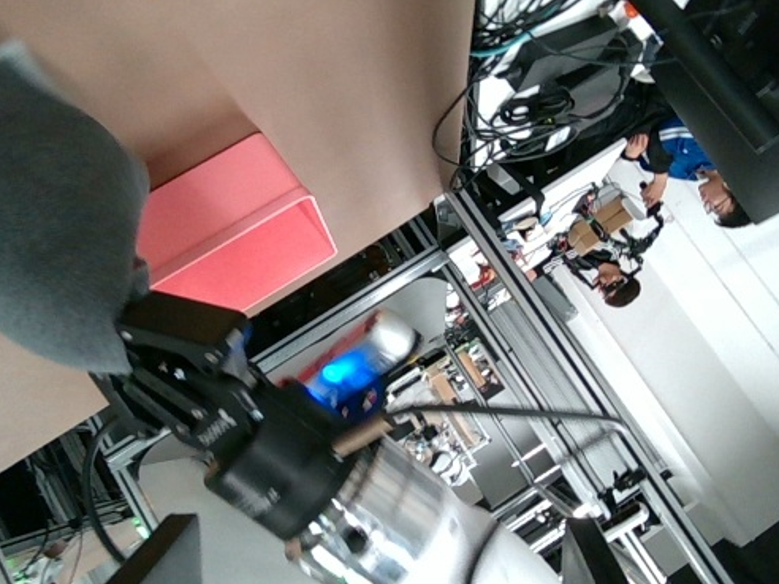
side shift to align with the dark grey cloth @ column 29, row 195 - 23 centimeters to the left.
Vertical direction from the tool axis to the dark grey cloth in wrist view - Up.
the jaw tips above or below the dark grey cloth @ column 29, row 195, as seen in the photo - Below.
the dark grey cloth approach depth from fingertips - 21 centimeters.
